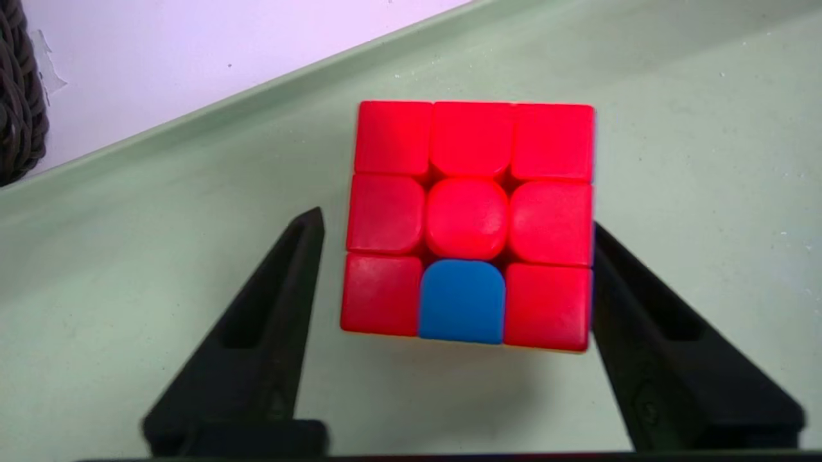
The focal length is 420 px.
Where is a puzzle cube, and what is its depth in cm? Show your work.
Position in the image: (467, 219)
Edge pixels: (349, 212), (593, 229)
Apparent span = √((593 − 349)² + (229 − 212)²) = 245 px
True span ≈ 5.6 cm
Depth = focal length × true span ÷ apparent span = 420 × 5.6 ÷ 245 = 9.6 cm
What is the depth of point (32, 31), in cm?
19.4
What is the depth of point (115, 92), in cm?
18.3
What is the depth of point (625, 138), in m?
0.146
